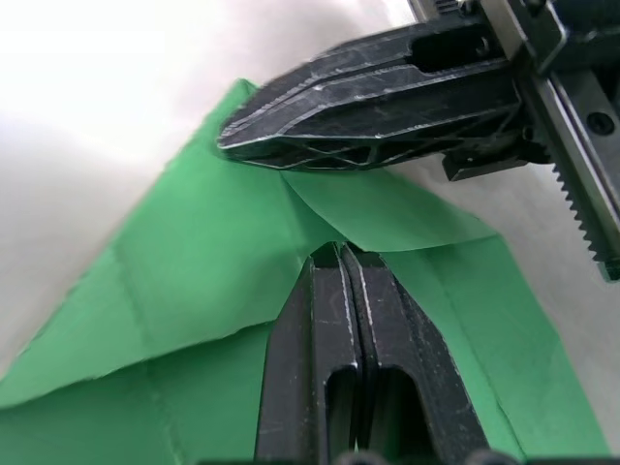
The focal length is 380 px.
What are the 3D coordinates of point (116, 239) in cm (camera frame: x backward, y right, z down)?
(-9.1, -4.7, 0.2)

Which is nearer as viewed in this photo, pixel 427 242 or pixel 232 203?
pixel 232 203

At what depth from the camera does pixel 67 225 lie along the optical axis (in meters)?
0.091

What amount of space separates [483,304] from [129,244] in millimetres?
122

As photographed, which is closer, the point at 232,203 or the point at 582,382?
the point at 232,203

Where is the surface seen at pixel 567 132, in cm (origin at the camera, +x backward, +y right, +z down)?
(-8.6, 5.9, -2.3)

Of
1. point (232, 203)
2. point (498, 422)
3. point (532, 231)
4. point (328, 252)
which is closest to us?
point (328, 252)

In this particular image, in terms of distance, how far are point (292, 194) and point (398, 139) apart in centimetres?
3.6

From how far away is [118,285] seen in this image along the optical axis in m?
0.086

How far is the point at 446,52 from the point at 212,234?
0.079 m

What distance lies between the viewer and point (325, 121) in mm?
93

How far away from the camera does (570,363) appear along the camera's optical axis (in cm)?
14.9

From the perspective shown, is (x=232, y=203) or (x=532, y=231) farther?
(x=532, y=231)

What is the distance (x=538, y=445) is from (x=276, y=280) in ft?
0.365

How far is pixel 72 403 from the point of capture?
7.7 cm

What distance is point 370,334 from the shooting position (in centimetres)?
6.2

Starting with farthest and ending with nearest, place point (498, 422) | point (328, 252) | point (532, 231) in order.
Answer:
point (532, 231), point (498, 422), point (328, 252)

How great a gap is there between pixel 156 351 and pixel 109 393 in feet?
0.039

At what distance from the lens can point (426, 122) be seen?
0.092 m

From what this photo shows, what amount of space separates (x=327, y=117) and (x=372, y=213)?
4.3 cm

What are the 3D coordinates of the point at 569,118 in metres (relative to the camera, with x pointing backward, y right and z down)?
(-0.086, 0.059, -0.026)

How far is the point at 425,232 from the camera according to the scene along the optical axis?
13.6cm

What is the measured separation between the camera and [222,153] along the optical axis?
107 millimetres
